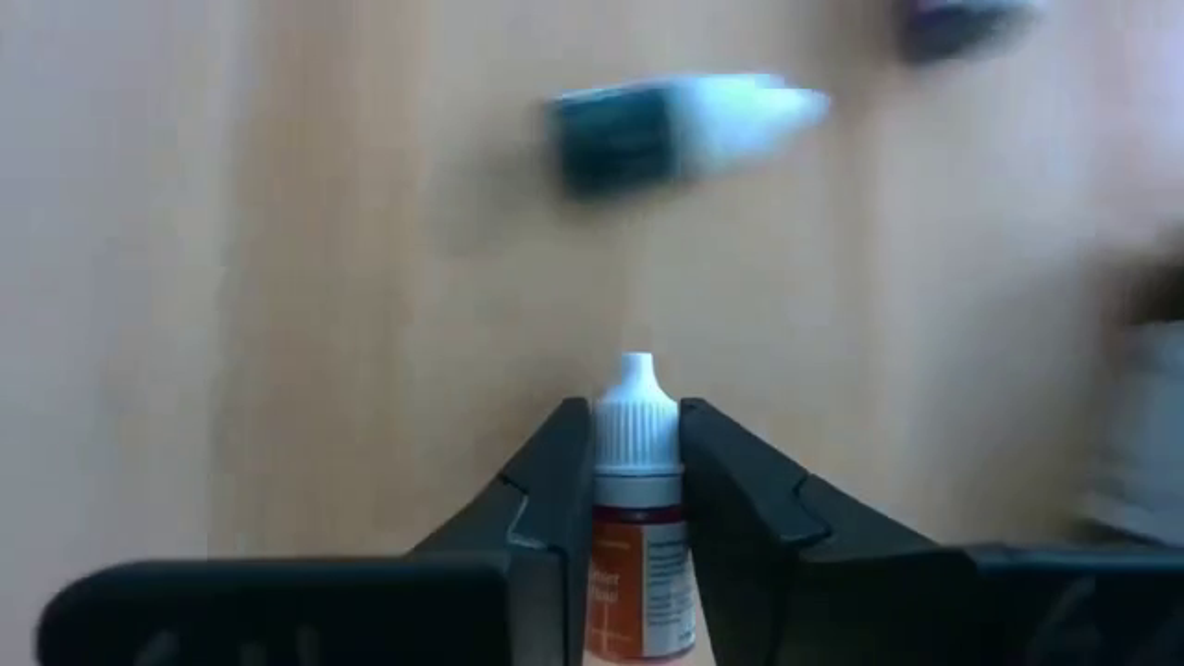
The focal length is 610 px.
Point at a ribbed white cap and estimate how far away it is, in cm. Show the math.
Location: (635, 407)
Edge pixels: (594, 416), (677, 413)
Span in pixels = sqrt((677 - 594)**2 + (416 - 413)**2) = 83 px
Actual span ~ 1.4 cm
Distance = focal length * actual span / span in pixels = 610 * 1.4 / 83 = 10.3 cm
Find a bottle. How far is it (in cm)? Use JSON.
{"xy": [639, 629], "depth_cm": 9.1}
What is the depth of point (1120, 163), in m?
0.133
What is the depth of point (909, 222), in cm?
13.0
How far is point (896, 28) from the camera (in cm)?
13.3
